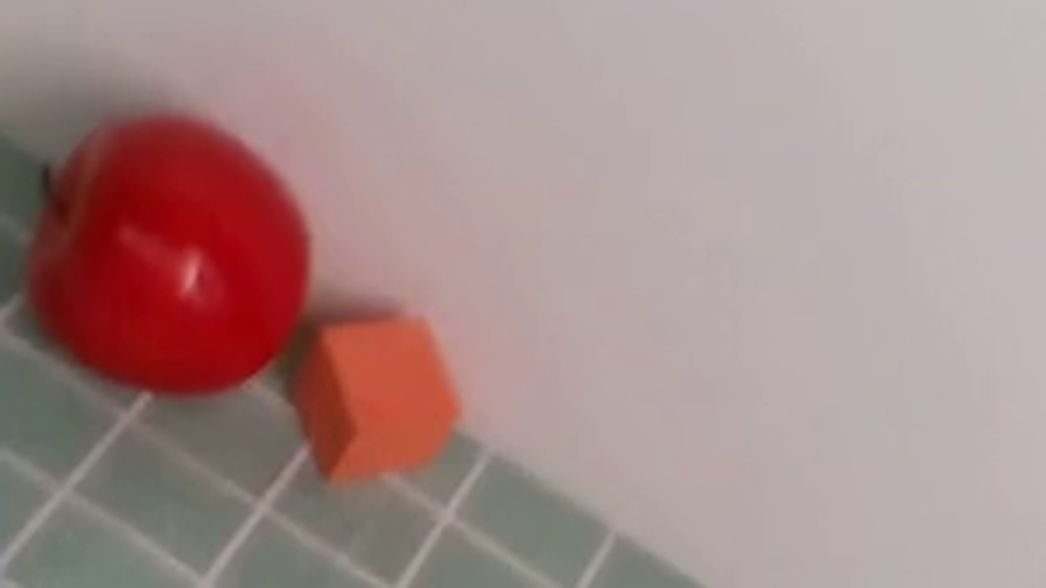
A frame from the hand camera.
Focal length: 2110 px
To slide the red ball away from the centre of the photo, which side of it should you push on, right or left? right
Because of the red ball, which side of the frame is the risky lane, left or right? left
